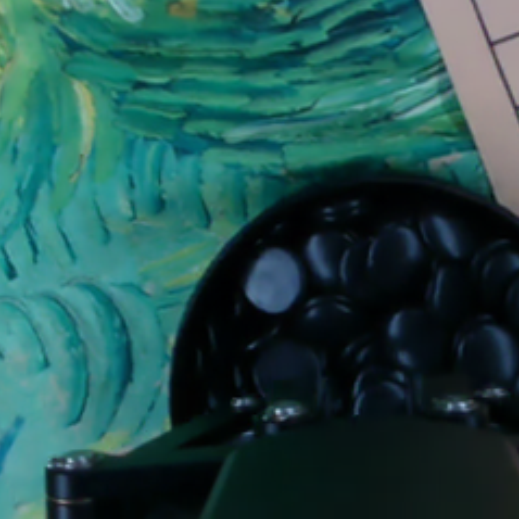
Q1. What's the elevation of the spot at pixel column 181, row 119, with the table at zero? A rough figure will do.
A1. Relative to the table, the height of the spot at pixel column 181, row 119 is 0 inches.

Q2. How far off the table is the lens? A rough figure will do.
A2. The camera is 13 inches above the table.

